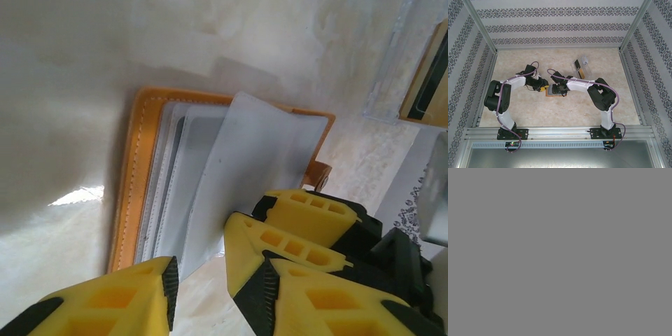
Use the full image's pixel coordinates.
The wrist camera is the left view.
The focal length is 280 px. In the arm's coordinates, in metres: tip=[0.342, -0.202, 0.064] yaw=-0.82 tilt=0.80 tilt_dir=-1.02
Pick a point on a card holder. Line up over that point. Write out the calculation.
Card holder: at (129, 203)
Going straight down, the gripper lands at: (154, 212)
Error right in the picture ≈ -0.008 m
Error up in the picture ≈ 0.008 m
Picture right, in the arm's axes = (cos(yaw), sin(yaw)) = (cos(-0.82), sin(-0.82)) = (0.682, -0.731)
Picture up, in the arm's axes = (-sin(yaw), cos(yaw)) = (0.731, 0.682)
Move = error right × picture right + error up × picture up = -0.008 × (0.682, -0.731) + 0.008 × (0.731, 0.682) = (0.000, 0.011) m
New position = tip + move = (0.342, -0.202) + (0.000, 0.011) = (0.342, -0.191) m
Length of the move = √(0.000² + 0.011²) = 0.011 m
Lined up already (within 0.02 m)? 0.011 < 0.02, so yes
